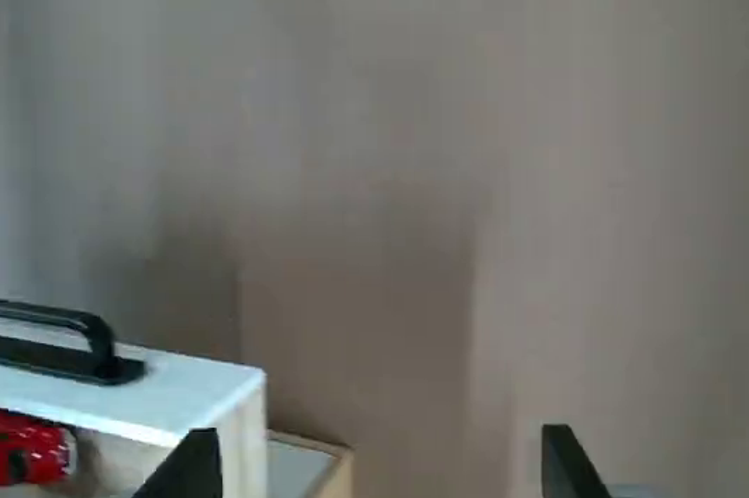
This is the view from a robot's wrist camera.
Q: Which way, right or left, should the handle seen at x=99, y=366 be shifted to be centred horizontally in the image?
A: right
Q: Is the end effector positioned to the right of the red toy car seen at x=11, y=448? Return a boolean.
A: True
Q: Down or up: in the picture, where is the handle seen at x=99, y=366 compared with the red toy car seen at x=11, y=448?
A: up
Q: Advancing 40 cm: do the gripper fingertips stop short of the handle seen at x=99, y=366? Return a boolean.
A: False
